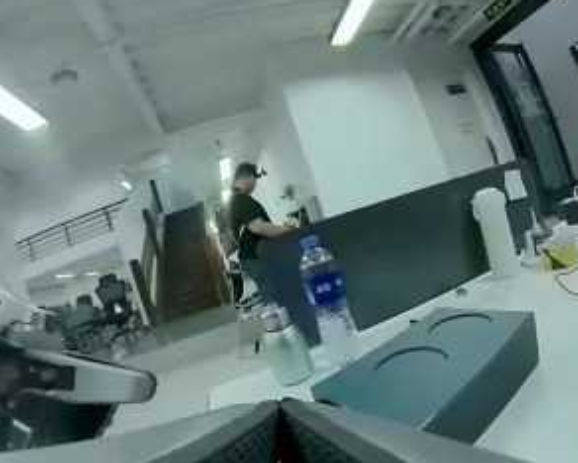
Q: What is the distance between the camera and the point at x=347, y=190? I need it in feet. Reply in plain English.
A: Maybe 8.8 feet.
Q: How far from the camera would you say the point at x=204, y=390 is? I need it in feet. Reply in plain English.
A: Close to 7.7 feet.
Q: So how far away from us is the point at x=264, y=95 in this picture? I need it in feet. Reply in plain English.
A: About 10.3 feet from the camera.
